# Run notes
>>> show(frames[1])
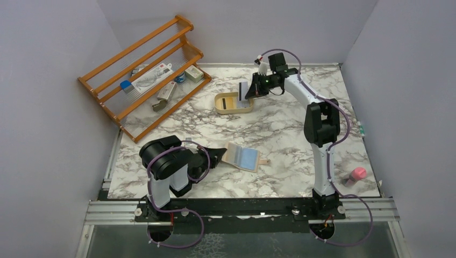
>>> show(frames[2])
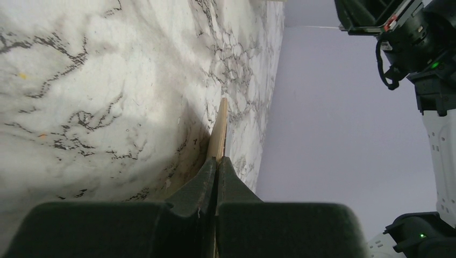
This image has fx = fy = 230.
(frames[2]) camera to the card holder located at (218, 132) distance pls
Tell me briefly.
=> The distance from the camera to the card holder located at (218, 132) is 6.1 in.
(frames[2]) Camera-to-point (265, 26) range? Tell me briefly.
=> The camera sees point (265, 26) at a depth of 17.7 in.
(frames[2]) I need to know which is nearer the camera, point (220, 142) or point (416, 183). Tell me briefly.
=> In the depth comparison of point (220, 142) and point (416, 183), the closer one is point (220, 142).
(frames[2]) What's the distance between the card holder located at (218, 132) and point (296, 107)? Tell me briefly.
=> The Euclidean distance from the card holder located at (218, 132) to point (296, 107) measures 27.2 in.
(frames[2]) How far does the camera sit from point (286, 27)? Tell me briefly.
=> Point (286, 27) lies at roughly 34.2 in from the camera.
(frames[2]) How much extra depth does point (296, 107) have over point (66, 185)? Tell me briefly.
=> Point (296, 107) is more remote from the camera than point (66, 185) by 28.3 in.
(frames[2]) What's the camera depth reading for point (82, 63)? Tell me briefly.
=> Along the camera's viewing axis, point (82, 63) is 3.2 in out.
